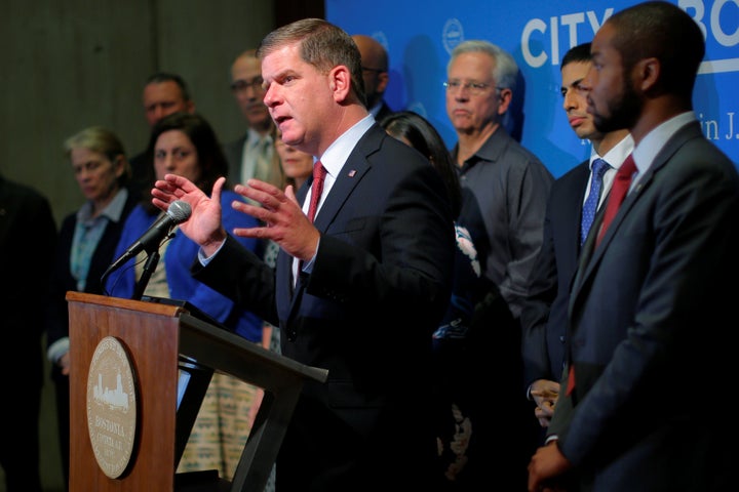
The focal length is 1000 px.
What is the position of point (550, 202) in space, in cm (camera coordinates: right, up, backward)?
(57, 14, -313)

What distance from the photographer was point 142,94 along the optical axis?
6.33 m

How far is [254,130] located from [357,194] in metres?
2.67

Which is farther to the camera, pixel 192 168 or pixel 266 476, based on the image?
pixel 192 168

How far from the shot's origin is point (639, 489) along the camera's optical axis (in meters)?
1.94

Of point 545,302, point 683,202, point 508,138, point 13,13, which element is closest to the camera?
point 683,202

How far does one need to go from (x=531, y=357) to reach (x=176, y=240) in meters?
1.64

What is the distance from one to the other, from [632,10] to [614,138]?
0.94 meters

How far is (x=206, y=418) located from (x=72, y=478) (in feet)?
5.29

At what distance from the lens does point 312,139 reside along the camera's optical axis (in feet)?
8.52

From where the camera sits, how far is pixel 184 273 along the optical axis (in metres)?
4.00

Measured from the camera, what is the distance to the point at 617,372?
193 centimetres

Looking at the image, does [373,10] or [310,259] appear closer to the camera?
[310,259]

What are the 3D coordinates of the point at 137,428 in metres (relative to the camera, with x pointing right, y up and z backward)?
(-0.49, -0.39, -2.13)

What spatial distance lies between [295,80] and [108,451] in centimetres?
102

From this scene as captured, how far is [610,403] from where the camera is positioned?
1923 millimetres

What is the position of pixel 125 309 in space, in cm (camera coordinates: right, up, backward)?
(-53, -14, -219)

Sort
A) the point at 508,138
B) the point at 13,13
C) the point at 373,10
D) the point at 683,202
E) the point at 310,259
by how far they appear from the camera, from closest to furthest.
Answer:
the point at 683,202 < the point at 310,259 < the point at 508,138 < the point at 373,10 < the point at 13,13

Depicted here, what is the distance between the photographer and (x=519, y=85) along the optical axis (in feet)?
12.7

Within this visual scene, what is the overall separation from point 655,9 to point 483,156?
1782mm

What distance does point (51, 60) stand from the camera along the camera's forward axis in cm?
609

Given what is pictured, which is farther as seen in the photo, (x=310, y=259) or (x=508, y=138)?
(x=508, y=138)

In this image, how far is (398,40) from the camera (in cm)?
448
